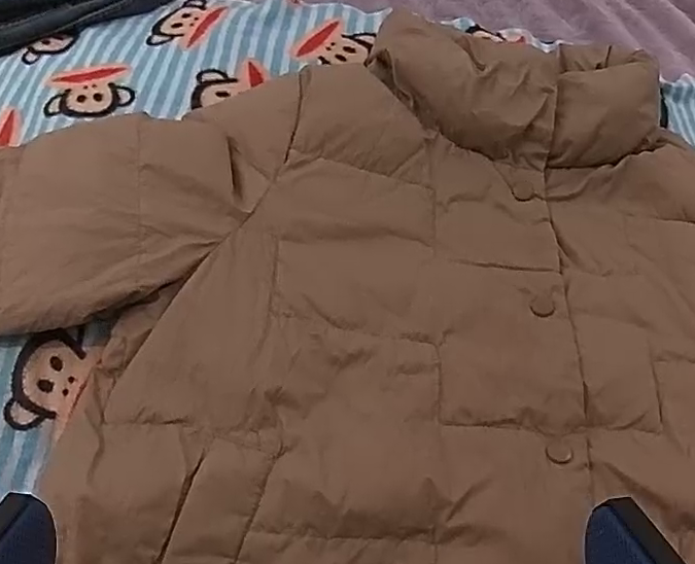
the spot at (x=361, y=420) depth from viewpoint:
34.0 centimeters
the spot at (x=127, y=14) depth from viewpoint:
58.0 centimeters
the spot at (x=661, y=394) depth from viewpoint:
36.7 centimeters
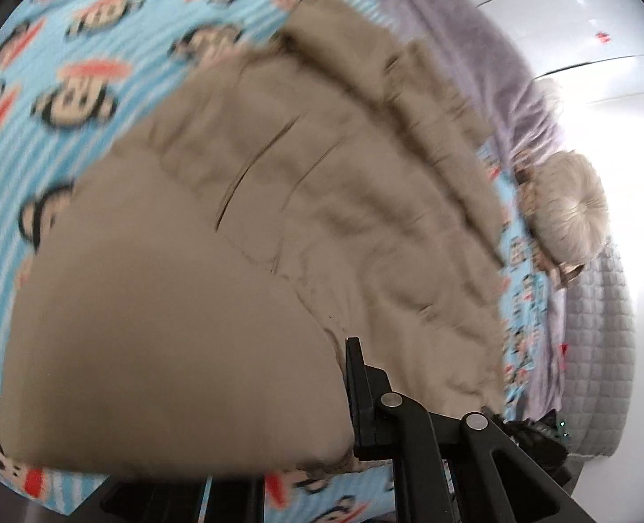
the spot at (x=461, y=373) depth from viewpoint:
29.4 centimeters
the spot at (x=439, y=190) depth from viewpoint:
32.5 centimeters
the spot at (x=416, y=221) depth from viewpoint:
25.6 centimeters
